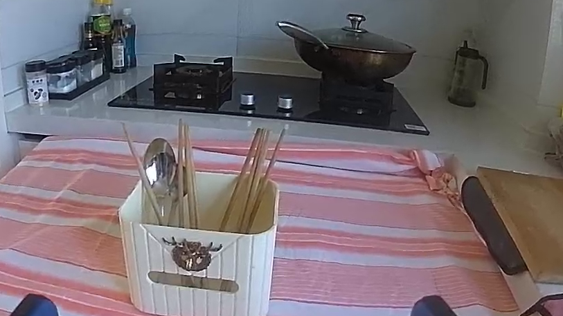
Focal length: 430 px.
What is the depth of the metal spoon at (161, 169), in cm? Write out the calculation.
Real size ≈ 8.5 cm
Edges: (153, 140), (173, 207)
Size in pixels = √((173 - 153)² + (207 - 140)²) = 70 px
Depth = focal length · real size / size in pixels = 430 · 8.5 / 70 = 52.2 cm
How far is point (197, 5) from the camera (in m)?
1.320
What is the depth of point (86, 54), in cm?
112.9
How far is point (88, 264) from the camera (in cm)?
53.1
